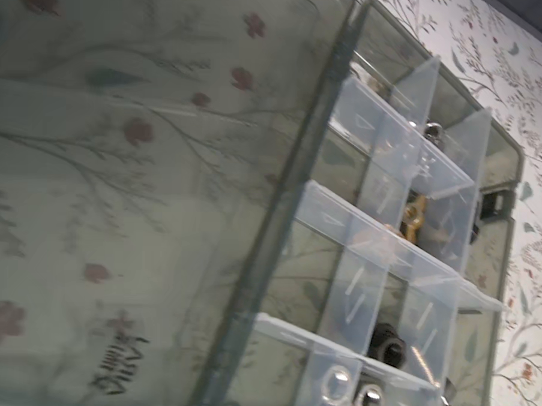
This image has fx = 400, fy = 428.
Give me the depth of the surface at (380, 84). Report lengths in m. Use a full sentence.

The distance from the camera to the surface at (380, 84) is 0.336 m.

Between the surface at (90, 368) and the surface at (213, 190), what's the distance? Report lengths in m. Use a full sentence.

In the real scene, the surface at (90, 368) and the surface at (213, 190) are separated by 0.106 m, point to point.

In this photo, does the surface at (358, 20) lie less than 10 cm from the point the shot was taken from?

No

